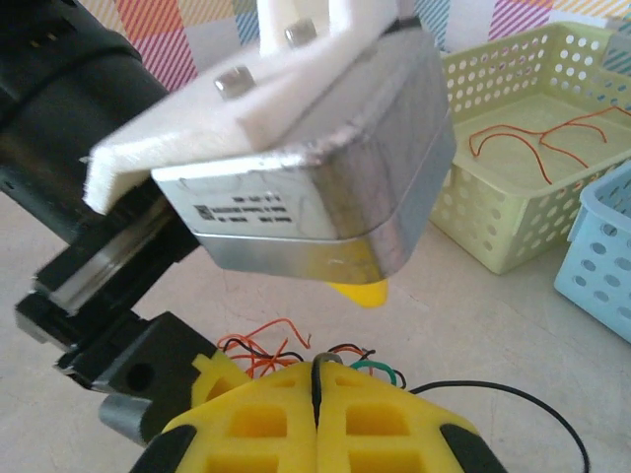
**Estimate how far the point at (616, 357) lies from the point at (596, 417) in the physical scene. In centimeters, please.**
Looks like 4.5 cm.

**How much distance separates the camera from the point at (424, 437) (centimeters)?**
The point at (424, 437) sits about 6.0 cm away.

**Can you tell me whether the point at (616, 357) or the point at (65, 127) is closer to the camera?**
It's the point at (65, 127).

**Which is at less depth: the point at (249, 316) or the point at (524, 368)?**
the point at (524, 368)

